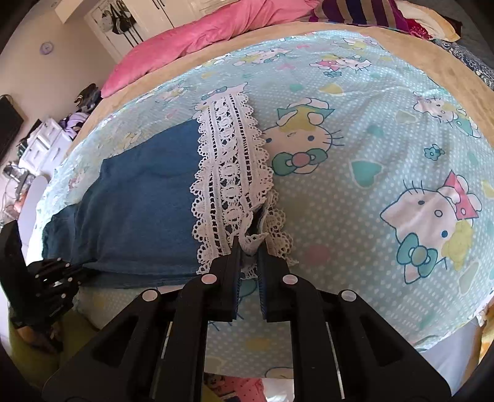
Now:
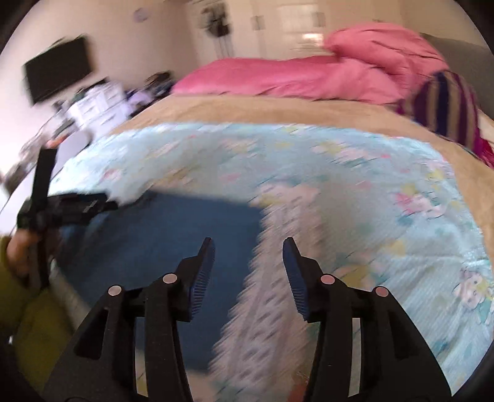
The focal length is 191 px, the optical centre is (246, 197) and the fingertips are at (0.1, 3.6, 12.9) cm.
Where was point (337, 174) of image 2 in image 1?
[259, 69]
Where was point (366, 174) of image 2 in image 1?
[286, 60]
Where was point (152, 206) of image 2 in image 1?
[111, 171]
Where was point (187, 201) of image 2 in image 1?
[138, 146]
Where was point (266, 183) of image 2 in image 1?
[201, 102]
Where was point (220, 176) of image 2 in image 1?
[163, 117]
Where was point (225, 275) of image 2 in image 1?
[178, 180]
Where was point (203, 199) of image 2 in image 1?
[152, 137]
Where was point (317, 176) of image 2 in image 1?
[242, 77]
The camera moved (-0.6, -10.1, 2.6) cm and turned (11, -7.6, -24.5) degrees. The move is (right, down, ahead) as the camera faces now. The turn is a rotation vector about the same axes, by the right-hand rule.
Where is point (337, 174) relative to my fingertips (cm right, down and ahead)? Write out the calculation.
Match in image 1: (259, 69)
Lens distortion: too large to triangulate
Depth ≈ 29.5 cm
Right of the camera ≈ 15.3 cm
Down from the camera ≈ -3.8 cm
From the fingertips = (right, down, depth) − fingertips = (15.3, -3.8, 29.5) − (0.1, 3.6, 12.9) = (15.2, -7.4, 16.6) cm
Between the fingers? no
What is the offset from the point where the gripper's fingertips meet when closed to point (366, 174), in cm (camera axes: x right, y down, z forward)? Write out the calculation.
Match in image 1: (286, 60)
Lens distortion: too large to triangulate
Depth ≈ 28.1 cm
Right of the camera ≈ 20.8 cm
Down from the camera ≈ -3.9 cm
From the fingertips = (right, down, depth) − fingertips = (20.8, -3.9, 28.1) − (0.1, 3.6, 12.9) = (20.7, -7.5, 15.2) cm
Between the fingers? no
